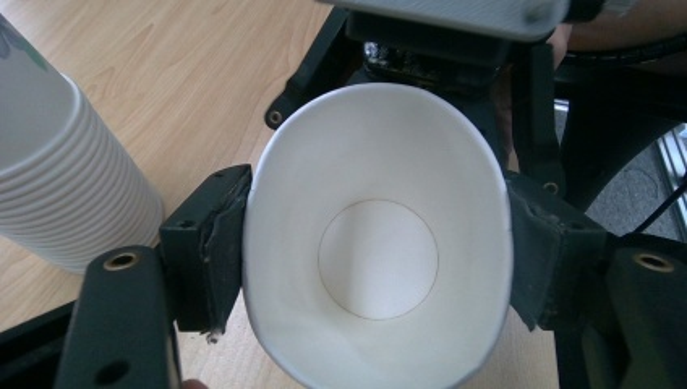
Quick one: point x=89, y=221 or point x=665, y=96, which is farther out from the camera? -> point x=665, y=96
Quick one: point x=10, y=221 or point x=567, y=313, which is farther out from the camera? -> point x=10, y=221
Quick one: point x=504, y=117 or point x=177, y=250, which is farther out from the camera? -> point x=504, y=117
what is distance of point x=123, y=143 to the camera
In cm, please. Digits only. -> 27.4
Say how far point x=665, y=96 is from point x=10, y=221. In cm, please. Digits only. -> 44.5
